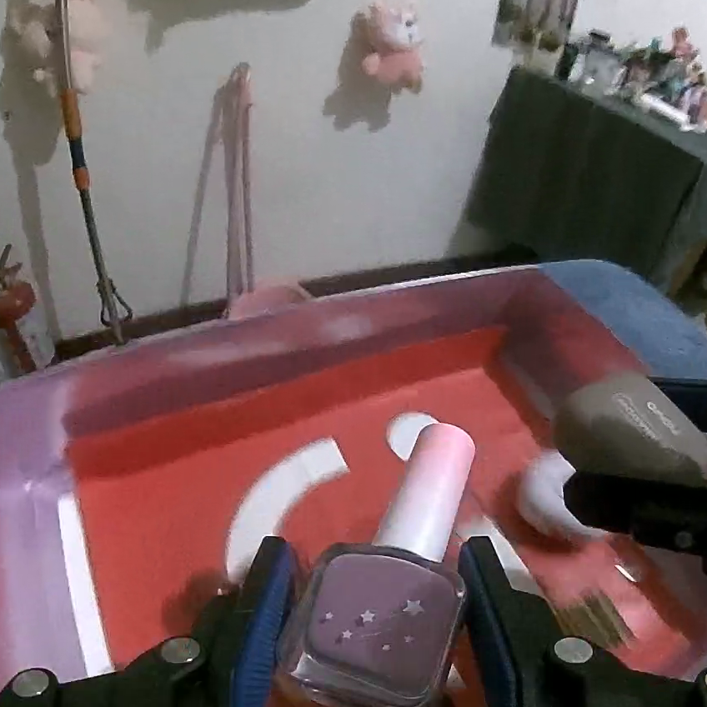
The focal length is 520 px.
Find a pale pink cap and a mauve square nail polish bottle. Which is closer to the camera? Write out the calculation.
Pale pink cap: at (421, 514), depth ≈ 11.9 cm
Mauve square nail polish bottle: at (366, 643), depth ≈ 9.5 cm
Compare the depths: 9.5 < 11.9
Closer: mauve square nail polish bottle
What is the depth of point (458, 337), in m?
0.286
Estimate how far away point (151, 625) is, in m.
0.192
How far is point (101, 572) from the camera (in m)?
0.203
